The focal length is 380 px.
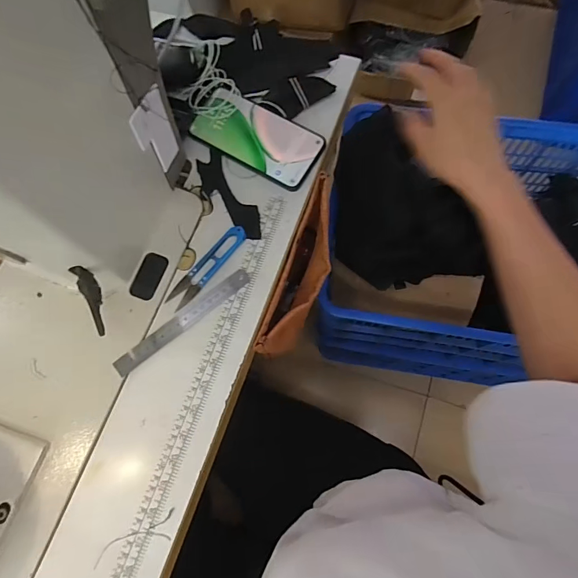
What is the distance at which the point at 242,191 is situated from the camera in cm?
45.5

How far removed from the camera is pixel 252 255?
434 millimetres

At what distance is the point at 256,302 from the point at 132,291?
0.455ft

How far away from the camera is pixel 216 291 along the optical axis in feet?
1.392

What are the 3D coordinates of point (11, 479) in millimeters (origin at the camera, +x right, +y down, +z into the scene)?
(-263, 181, 364)

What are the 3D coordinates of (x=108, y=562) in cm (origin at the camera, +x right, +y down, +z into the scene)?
(-16.8, 25.4, 35.5)

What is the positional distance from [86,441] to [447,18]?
1492mm

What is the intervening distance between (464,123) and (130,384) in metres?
0.424

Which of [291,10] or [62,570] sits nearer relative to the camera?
[62,570]

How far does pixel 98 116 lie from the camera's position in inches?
10.19

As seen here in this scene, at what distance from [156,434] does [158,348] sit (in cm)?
8.7

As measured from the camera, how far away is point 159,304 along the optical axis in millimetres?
424

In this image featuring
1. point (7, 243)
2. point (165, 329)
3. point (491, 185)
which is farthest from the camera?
point (165, 329)

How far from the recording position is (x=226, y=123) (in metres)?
0.469

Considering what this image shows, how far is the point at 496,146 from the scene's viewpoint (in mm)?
362

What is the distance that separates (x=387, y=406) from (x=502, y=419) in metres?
0.910

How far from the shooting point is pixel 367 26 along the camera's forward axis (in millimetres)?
1291

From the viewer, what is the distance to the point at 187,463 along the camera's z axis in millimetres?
378

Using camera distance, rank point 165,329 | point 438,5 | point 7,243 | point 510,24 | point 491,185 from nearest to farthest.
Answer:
point 7,243 → point 491,185 → point 165,329 → point 438,5 → point 510,24

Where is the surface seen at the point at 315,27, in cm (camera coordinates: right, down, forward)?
(8.8, -85.8, 124.4)

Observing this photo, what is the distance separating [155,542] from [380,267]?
0.429 metres

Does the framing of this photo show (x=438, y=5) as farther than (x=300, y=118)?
Yes

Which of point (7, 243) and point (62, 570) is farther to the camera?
point (62, 570)
